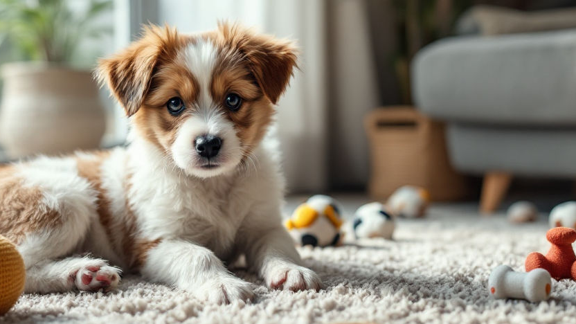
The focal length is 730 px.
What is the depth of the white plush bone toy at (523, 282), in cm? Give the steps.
Edges: (488, 281), (551, 287)
Actual size ≈ 12.8 cm
Size in pixels = sqrt((551 - 488)^2 + (287 - 281)^2) = 63 px
Distance = focal length * actual size / size in pixels = 730 * 12.8 / 63 = 148.3 cm
